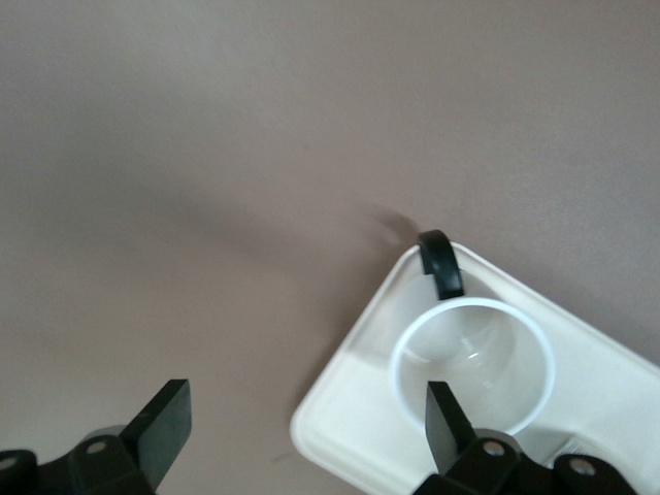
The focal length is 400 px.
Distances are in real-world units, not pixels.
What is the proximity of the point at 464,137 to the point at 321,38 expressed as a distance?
0.403ft

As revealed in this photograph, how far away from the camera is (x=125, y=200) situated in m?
0.313

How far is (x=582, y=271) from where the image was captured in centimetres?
30.0

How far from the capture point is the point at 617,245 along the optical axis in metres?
0.294

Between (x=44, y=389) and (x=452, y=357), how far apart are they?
14.09 inches

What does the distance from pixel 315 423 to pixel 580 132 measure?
0.305 m

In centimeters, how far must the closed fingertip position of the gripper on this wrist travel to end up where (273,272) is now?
16.4

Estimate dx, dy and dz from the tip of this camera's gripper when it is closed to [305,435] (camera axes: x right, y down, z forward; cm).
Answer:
(-1.3, 9.6, 17.8)

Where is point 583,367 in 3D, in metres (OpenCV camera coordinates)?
(0.197, 0.092, 0.313)

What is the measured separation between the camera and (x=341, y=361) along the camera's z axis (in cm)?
32.5

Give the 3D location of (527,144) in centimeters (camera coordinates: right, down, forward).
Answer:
(13.8, -7.6, 28.3)

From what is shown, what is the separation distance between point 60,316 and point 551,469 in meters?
0.374

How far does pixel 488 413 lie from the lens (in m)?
0.294

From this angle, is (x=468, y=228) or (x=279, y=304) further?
(x=279, y=304)

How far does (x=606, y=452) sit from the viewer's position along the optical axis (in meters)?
0.329

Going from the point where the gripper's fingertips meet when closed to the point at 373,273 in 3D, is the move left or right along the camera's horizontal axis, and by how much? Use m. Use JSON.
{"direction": "right", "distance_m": 0.042}

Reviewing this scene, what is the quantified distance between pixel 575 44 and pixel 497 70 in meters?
0.053

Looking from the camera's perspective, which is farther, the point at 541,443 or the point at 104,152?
the point at 541,443

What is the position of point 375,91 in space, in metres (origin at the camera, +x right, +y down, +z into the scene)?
(0.030, -0.114, 0.283)

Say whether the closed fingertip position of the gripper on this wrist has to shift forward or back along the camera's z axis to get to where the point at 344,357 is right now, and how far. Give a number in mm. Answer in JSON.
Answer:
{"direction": "forward", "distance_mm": 160}

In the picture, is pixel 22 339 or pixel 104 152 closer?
pixel 104 152

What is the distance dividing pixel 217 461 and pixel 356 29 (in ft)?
1.230

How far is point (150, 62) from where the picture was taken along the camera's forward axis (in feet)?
0.948

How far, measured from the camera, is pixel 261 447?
0.353 metres

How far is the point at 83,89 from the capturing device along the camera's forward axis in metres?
0.296

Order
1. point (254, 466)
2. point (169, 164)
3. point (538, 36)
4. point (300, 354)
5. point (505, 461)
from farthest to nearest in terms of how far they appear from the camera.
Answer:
point (254, 466) > point (300, 354) > point (169, 164) > point (538, 36) > point (505, 461)

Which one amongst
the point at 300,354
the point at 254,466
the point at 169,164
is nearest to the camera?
the point at 169,164
